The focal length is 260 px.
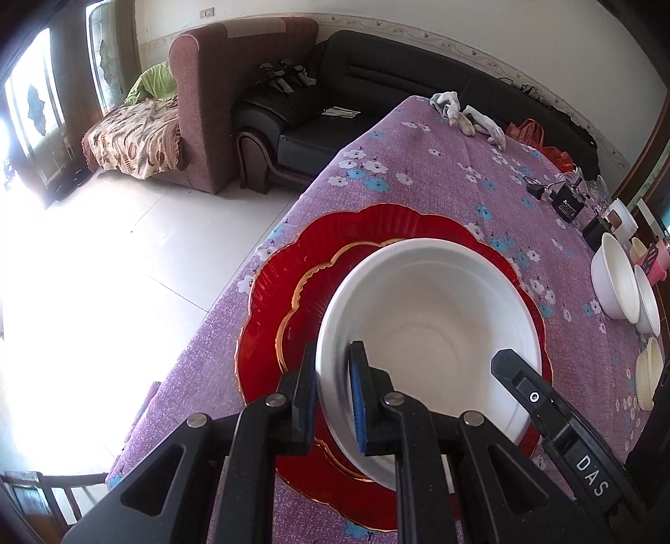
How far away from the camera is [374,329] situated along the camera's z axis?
0.469ft

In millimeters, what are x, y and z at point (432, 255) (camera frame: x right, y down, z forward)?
(55, -15, 138)

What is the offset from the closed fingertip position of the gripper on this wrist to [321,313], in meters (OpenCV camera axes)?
(-0.008, -0.016, 0.027)

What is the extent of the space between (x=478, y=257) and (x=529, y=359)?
7.1cm

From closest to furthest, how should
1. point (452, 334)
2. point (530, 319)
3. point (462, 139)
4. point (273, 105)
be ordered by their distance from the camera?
point (530, 319) → point (452, 334) → point (462, 139) → point (273, 105)

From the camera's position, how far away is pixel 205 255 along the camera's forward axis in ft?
3.61

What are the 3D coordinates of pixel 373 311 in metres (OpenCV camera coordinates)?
(0.021, 0.016, 0.138)

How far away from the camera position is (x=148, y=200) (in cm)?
123.5

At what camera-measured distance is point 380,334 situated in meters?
0.15

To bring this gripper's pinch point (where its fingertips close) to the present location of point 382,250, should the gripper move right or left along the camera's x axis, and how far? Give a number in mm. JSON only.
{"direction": "right", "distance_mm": 25}

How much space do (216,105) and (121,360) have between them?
46.61 inches

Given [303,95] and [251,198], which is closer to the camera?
[303,95]

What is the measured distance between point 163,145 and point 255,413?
1.47 meters

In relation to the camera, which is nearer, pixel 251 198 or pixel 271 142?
pixel 271 142

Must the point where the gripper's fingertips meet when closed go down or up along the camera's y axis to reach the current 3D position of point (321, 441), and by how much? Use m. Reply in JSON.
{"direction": "down", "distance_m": 0.045}

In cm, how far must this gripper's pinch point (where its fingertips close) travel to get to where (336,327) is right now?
2.3

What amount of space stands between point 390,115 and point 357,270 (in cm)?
40.8

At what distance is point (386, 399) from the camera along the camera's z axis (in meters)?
0.08

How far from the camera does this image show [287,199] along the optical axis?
4.339 feet

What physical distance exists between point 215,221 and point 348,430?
1.32 metres

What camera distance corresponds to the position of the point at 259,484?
0.04 m

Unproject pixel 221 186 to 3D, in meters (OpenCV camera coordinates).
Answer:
(-0.628, -0.530, 1.268)

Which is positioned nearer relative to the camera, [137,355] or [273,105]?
[137,355]

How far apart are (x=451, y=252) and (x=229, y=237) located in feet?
3.91

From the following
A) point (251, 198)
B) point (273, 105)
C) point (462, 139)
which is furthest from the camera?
point (251, 198)

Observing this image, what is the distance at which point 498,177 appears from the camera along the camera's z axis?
1.119 ft

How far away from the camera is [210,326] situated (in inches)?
6.37
